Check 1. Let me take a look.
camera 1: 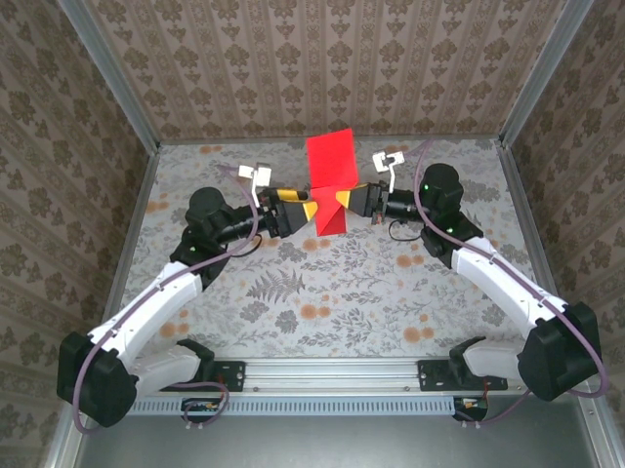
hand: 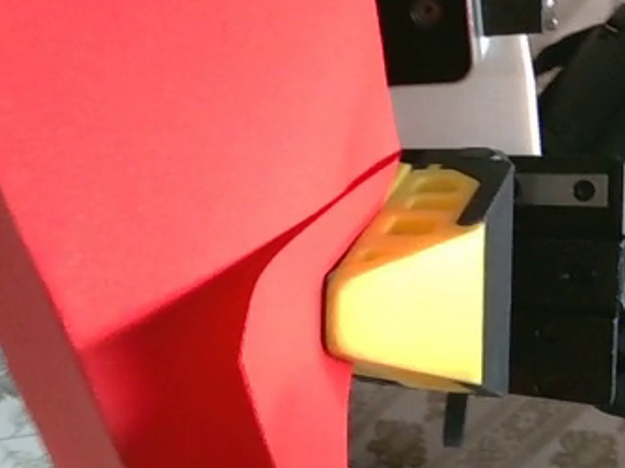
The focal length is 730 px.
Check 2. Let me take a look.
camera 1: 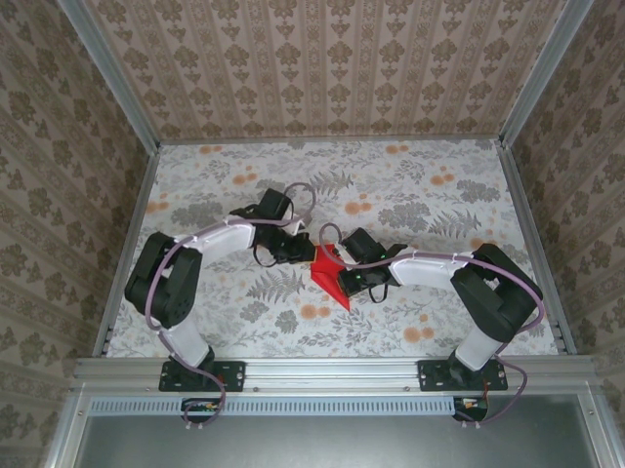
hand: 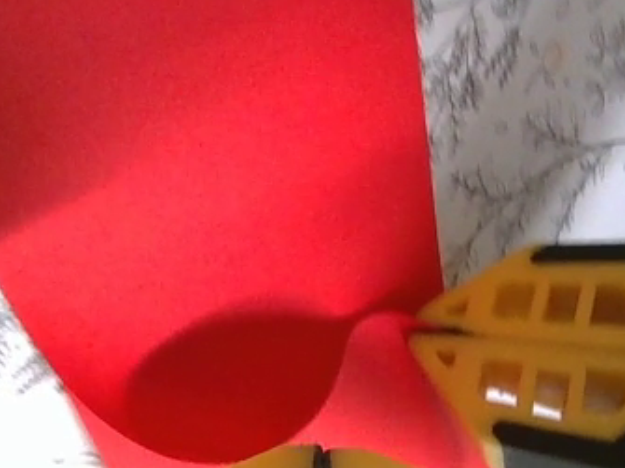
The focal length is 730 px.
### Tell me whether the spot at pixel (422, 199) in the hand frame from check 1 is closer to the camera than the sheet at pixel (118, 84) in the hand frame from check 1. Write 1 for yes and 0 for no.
0

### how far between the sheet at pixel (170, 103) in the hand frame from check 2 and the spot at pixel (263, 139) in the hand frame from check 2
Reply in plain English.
The vector from the sheet at pixel (170, 103) in the hand frame from check 2 to the spot at pixel (263, 139) in the hand frame from check 2 has a length of 23 mm.

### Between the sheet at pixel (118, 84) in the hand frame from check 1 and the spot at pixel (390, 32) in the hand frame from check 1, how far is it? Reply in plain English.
Going straight from the spot at pixel (390, 32) in the hand frame from check 1 to the sheet at pixel (118, 84) in the hand frame from check 1 covers 119 mm.

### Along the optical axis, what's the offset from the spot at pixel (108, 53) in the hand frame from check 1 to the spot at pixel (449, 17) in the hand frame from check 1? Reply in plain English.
The depth of the spot at pixel (449, 17) in the hand frame from check 1 exceeds that of the spot at pixel (108, 53) in the hand frame from check 1 by 97 mm.

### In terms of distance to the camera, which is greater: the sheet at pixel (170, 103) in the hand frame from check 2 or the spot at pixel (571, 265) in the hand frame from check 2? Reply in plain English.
Given the sheet at pixel (170, 103) in the hand frame from check 2 and the spot at pixel (571, 265) in the hand frame from check 2, the farther one from the lens is the spot at pixel (571, 265) in the hand frame from check 2.

